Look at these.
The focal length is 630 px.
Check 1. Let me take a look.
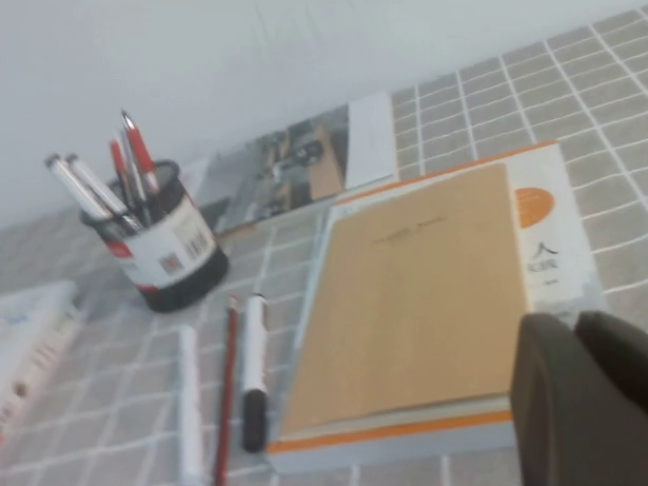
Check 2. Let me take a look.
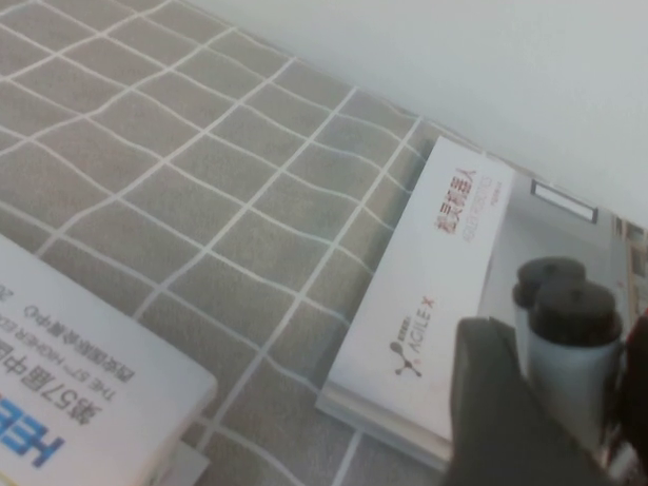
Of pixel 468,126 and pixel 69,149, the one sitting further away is pixel 468,126.
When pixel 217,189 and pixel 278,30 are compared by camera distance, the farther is pixel 278,30.
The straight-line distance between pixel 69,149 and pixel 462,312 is 19.5 cm.
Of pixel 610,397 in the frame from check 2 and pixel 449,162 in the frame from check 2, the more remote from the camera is pixel 449,162 in the frame from check 2.
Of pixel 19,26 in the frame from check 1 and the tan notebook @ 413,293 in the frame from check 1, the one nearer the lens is the tan notebook @ 413,293 in the frame from check 1.
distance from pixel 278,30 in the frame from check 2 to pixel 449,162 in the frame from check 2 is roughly 16.2 cm
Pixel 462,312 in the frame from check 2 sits 29.1 cm from the camera.
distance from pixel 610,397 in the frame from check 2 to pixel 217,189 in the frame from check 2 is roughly 23.0 cm
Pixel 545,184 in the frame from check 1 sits 44.6 cm from the camera.
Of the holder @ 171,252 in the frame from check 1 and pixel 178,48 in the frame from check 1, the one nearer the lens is the holder @ 171,252 in the frame from check 1.
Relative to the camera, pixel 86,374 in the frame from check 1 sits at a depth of 52.3 cm.
